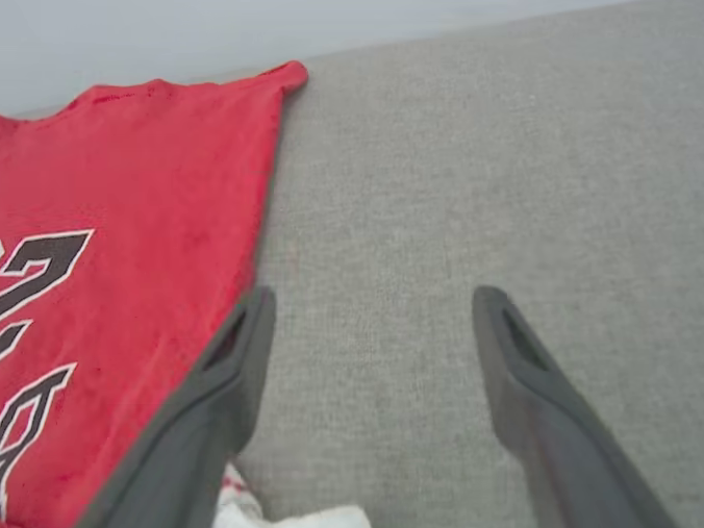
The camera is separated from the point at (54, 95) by 59.6 centimetres.
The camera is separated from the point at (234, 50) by 55.2 centimetres.
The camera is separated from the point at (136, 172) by 30.7 centimetres.
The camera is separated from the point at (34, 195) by 31.6 centimetres.
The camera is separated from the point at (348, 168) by 26.7 centimetres.
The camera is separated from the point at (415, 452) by 16.7 centimetres.
